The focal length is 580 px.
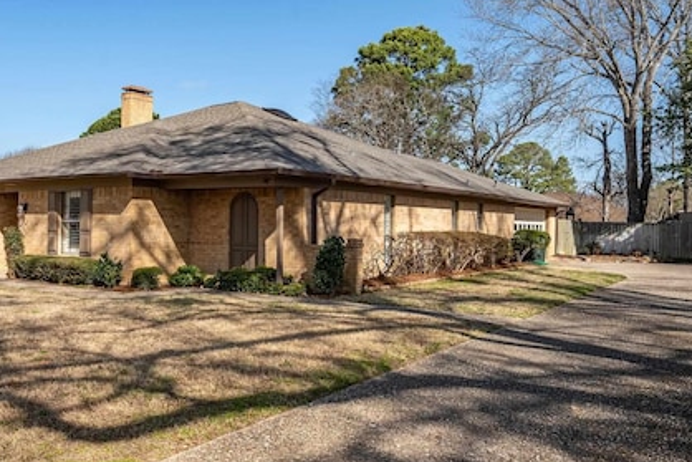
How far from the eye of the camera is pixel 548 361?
665cm

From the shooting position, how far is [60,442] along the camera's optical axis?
374 centimetres

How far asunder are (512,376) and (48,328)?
18.9ft

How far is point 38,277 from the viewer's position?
13.3 metres

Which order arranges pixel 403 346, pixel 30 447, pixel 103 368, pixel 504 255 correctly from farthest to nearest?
pixel 504 255
pixel 403 346
pixel 103 368
pixel 30 447

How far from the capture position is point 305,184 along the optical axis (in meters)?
12.4

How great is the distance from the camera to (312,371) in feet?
18.9

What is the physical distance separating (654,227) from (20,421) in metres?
28.5

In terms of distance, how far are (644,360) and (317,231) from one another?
24.2ft

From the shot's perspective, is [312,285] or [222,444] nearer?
[222,444]

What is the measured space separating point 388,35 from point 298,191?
28796 millimetres

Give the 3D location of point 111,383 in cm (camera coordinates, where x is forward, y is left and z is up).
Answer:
(507, 214, -139)

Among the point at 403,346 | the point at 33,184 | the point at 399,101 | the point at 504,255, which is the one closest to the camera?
the point at 403,346

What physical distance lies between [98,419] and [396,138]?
33.0 m

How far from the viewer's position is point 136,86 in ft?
64.5

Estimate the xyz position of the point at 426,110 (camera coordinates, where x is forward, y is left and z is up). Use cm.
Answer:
(3656, -488, 753)

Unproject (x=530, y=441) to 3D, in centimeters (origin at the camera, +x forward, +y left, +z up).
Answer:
(420, -126, -146)

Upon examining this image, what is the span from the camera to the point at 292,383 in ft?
17.6

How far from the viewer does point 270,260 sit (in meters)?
12.7

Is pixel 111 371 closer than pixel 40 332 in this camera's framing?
Yes

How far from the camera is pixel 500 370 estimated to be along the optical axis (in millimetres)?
6191

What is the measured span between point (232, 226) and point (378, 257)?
3.83 m
